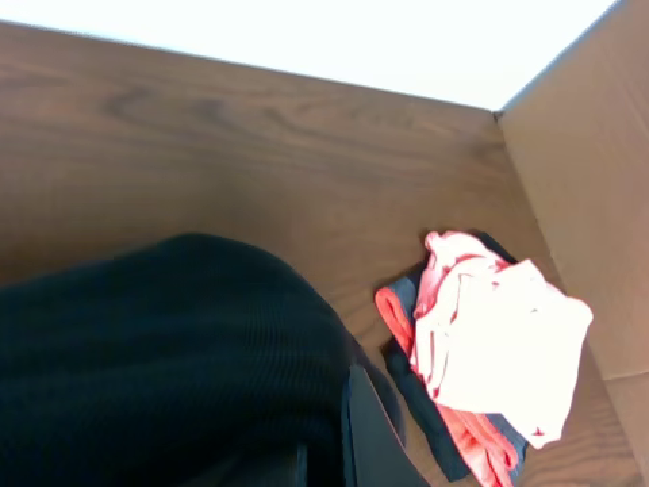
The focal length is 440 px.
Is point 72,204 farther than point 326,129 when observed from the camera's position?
No

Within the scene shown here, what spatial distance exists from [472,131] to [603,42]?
0.190 metres

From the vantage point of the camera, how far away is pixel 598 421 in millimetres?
510

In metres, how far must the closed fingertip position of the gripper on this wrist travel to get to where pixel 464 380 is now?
0.348

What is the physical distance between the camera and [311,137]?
20.44 inches

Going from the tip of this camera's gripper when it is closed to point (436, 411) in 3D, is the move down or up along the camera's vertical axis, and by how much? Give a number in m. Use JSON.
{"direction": "down", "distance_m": 0.121}

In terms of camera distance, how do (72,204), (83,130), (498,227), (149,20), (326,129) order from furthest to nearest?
1. (498,227)
2. (326,129)
3. (149,20)
4. (83,130)
5. (72,204)

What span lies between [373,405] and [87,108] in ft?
1.458

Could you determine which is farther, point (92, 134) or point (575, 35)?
point (575, 35)

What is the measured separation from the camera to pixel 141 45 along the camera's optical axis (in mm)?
476

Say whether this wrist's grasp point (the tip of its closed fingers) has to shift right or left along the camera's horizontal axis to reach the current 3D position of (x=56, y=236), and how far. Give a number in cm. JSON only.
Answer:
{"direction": "left", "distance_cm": 22.1}

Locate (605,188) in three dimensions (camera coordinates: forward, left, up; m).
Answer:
(0.541, -0.349, 0.068)

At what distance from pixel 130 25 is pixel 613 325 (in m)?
0.651

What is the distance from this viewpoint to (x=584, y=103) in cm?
56.4

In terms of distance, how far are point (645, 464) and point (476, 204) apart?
35.8cm

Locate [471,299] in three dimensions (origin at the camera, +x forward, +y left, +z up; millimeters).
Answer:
(445, -149, -57)

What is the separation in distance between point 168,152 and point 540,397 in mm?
439

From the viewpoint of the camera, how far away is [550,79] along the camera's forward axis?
2.004ft

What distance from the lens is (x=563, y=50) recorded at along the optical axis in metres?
0.594

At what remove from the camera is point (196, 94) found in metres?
0.479

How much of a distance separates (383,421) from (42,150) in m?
0.422

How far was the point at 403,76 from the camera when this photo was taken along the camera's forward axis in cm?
59.7

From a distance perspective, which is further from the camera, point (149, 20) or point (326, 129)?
point (326, 129)

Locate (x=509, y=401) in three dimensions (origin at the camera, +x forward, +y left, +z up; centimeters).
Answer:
(41.4, -17.5, -15.0)

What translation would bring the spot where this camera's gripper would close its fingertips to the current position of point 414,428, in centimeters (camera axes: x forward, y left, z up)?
(31.8, -8.5, -14.0)

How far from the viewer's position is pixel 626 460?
19.71 inches

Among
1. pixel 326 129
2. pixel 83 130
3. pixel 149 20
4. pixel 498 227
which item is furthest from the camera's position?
pixel 498 227
